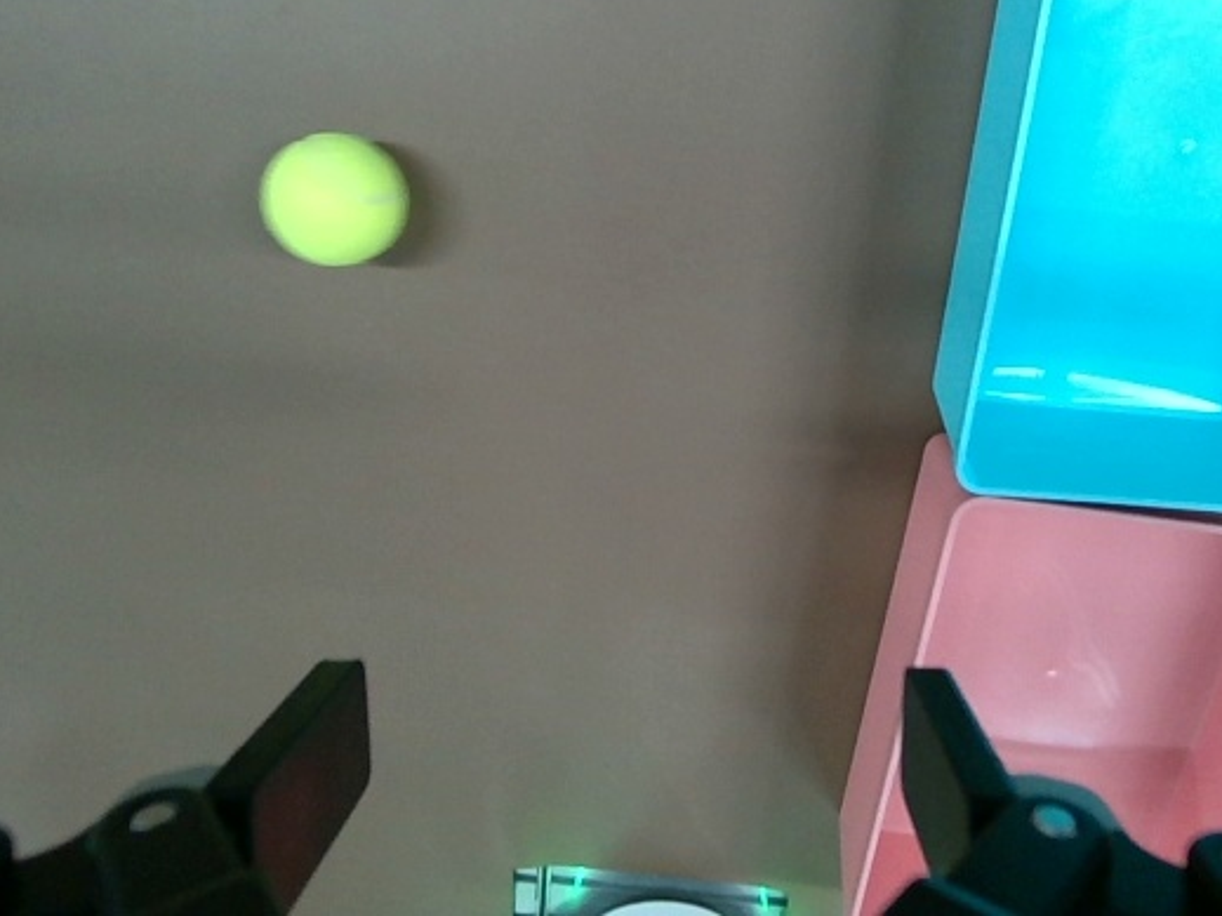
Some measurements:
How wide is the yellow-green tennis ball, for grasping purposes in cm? 7.2 cm
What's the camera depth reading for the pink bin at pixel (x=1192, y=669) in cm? 57.8 cm
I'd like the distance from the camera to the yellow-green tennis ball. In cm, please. 44.6 cm
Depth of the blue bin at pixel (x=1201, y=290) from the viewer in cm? 50.1 cm
